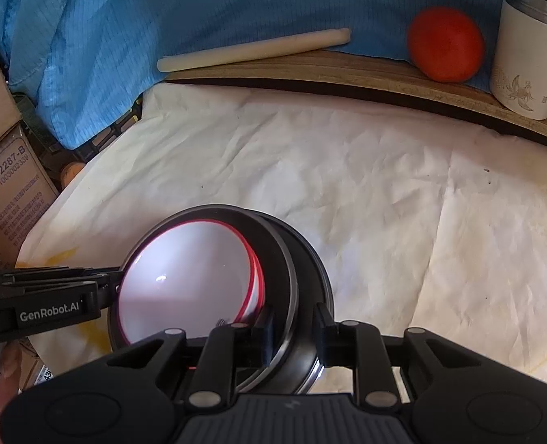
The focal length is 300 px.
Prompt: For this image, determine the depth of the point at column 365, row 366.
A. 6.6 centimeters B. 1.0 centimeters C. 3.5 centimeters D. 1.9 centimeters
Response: A. 6.6 centimeters

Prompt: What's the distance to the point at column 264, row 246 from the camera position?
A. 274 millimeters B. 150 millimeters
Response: B. 150 millimeters

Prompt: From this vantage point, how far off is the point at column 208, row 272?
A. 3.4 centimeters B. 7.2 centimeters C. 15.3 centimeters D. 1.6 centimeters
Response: C. 15.3 centimeters

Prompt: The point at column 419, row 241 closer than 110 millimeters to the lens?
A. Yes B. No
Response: B. No

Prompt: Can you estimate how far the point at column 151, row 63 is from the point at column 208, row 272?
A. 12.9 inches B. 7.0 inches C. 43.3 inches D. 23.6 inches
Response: A. 12.9 inches

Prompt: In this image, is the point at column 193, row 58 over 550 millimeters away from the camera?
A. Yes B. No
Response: B. No

